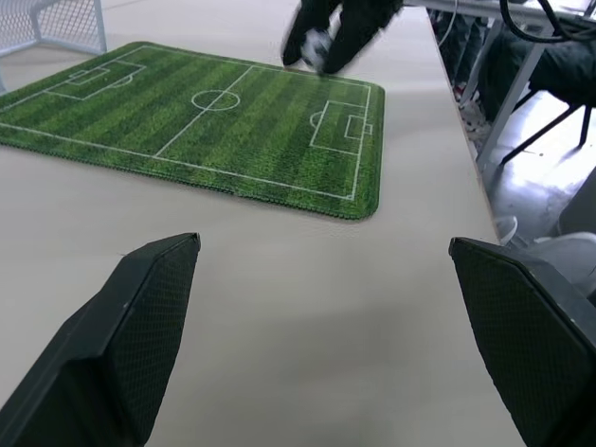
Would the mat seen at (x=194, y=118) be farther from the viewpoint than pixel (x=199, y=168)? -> Yes.
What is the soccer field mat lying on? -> The soccer field mat is lying on the table.
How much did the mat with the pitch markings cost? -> Can't tell from the photo.
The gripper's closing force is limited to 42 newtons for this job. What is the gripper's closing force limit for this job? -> The closing force limit is 42 newtons.
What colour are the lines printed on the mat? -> The lines on the mat are white.
